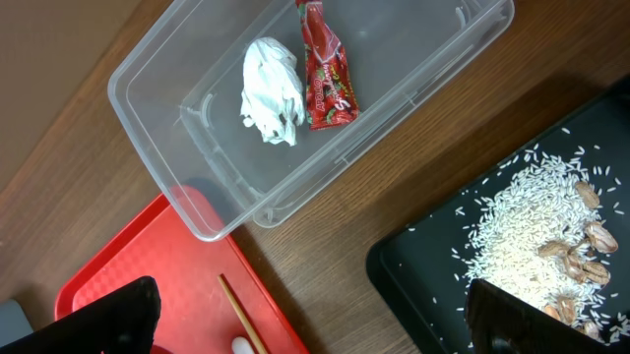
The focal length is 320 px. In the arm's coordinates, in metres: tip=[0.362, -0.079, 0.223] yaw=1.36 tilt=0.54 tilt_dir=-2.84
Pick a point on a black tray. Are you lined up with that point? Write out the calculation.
Black tray: pixel (411, 265)
Going straight down, the gripper lands at: (378, 218)
Offset right in the picture ≈ 0.032 m
Offset up in the picture ≈ -0.043 m
Picture right, in the arm's axes = (cos(yaw), sin(yaw)) = (cos(1.36), sin(1.36)) = (0.209, 0.978)
Picture up, in the arm's axes = (-sin(yaw), cos(yaw)) = (-0.978, 0.209)
Move = offset right * picture right + offset up * picture up = 0.032 * (0.209, 0.978) + (-0.043) * (-0.978, 0.209) = (0.049, 0.022) m
New position = tip + move = (0.362, -0.079) + (0.049, 0.022) = (0.411, -0.057) m
Distance to move = sqrt(0.049^2 + 0.022^2) = 0.054 m
Lined up (within 0.02 m)? 0.054 >= 0.02, so no
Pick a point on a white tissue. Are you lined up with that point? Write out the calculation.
White tissue: pixel (272, 88)
Going straight down, the gripper lands at: (378, 218)
Offset right in the picture ≈ -0.100 m
Offset up in the picture ≈ 0.129 m
Picture right, in the arm's axes = (cos(yaw), sin(yaw)) = (cos(1.36), sin(1.36)) = (0.209, 0.978)
Picture up, in the arm's axes = (-sin(yaw), cos(yaw)) = (-0.978, 0.209)
Move = offset right * picture right + offset up * picture up = -0.100 * (0.209, 0.978) + 0.129 * (-0.978, 0.209) = (-0.147, -0.071) m
New position = tip + move = (0.362, -0.079) + (-0.147, -0.071) = (0.215, -0.150) m
Distance to move = sqrt((-0.147)^2 + (-0.071)^2) = 0.163 m
Lined up (within 0.02 m)? 0.163 >= 0.02, so no
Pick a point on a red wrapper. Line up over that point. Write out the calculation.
Red wrapper: pixel (331, 99)
Going straight down, the gripper lands at: (378, 218)
Offset right in the picture ≈ -0.041 m
Offset up in the picture ≈ 0.113 m
Picture right, in the arm's axes = (cos(yaw), sin(yaw)) = (cos(1.36), sin(1.36)) = (0.209, 0.978)
Picture up, in the arm's axes = (-sin(yaw), cos(yaw)) = (-0.978, 0.209)
Move = offset right * picture right + offset up * picture up = -0.041 * (0.209, 0.978) + 0.113 * (-0.978, 0.209) = (-0.119, -0.016) m
New position = tip + move = (0.362, -0.079) + (-0.119, -0.016) = (0.243, -0.095) m
Distance to move = sqrt((-0.119)^2 + (-0.016)^2) = 0.120 m
Already lined up (within 0.02 m)? 0.120 >= 0.02, so no
